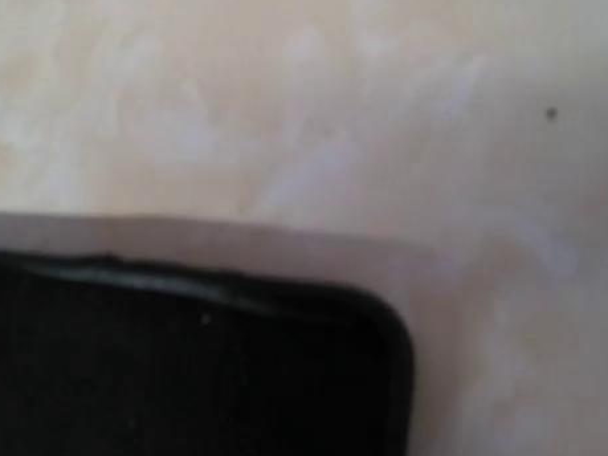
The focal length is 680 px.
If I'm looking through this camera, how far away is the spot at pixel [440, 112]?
~0.127 m

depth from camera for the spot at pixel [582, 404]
~0.114 m

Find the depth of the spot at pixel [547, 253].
~0.119 m

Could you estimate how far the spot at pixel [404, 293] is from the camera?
~0.125 m

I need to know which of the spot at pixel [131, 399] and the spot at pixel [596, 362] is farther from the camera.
the spot at pixel [131, 399]

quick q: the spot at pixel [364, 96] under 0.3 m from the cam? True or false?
true

